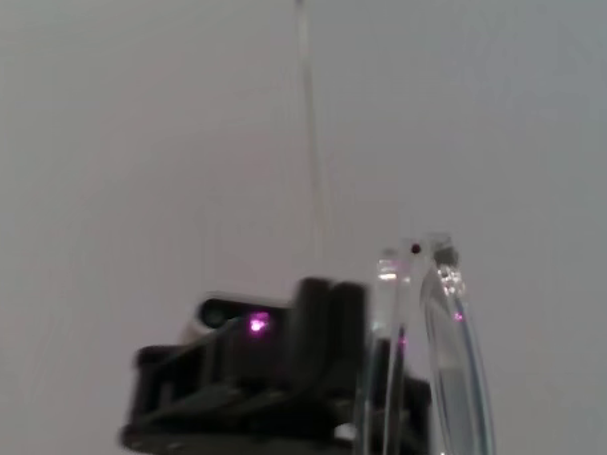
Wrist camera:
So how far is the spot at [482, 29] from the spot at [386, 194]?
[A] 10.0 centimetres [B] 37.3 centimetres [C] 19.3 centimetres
C

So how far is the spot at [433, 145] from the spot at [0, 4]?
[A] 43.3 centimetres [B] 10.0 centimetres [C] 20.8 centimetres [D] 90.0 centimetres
A

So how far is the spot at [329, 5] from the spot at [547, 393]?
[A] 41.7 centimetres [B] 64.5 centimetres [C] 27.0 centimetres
A

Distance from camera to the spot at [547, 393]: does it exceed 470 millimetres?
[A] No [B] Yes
B

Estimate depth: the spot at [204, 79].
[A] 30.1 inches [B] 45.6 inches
A

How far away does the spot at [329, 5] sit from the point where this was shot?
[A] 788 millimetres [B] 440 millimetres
A

